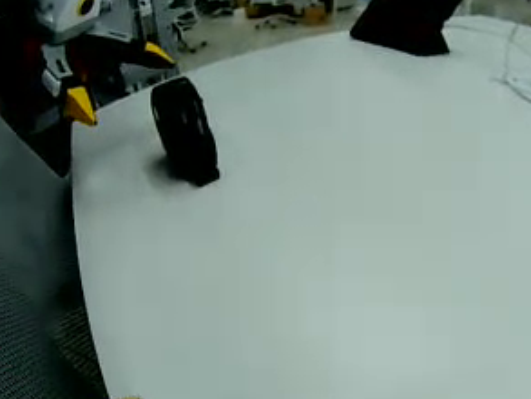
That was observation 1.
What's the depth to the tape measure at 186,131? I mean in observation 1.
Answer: approx. 0.355 m
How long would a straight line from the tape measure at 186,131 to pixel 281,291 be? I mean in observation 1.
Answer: approx. 0.191 m
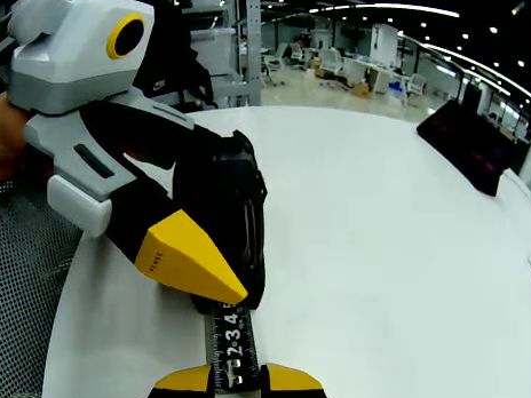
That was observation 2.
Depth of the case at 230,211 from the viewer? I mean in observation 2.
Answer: approx. 0.119 m
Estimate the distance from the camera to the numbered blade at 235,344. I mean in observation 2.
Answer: approx. 0.105 m
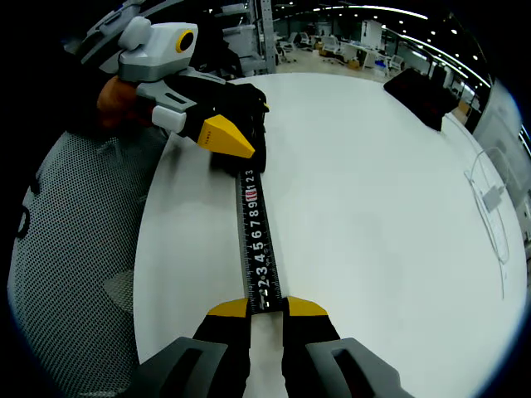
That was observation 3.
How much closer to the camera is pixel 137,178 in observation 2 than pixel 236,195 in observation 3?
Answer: 0.068 m
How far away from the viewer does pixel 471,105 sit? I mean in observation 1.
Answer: approx. 0.404 m
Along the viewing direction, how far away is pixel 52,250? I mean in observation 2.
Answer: approx. 0.162 m
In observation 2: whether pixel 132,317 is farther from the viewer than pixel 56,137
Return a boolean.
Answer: true
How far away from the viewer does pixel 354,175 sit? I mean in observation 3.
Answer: approx. 0.183 m
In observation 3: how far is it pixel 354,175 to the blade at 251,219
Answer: approx. 0.131 m
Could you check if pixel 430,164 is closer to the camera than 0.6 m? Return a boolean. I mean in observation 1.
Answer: true
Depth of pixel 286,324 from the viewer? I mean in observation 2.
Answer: approx. 0.136 m
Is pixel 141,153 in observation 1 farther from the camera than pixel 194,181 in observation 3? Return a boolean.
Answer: true
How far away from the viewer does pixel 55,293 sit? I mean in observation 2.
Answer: approx. 0.144 m
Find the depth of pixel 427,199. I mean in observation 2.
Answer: approx. 0.264 m
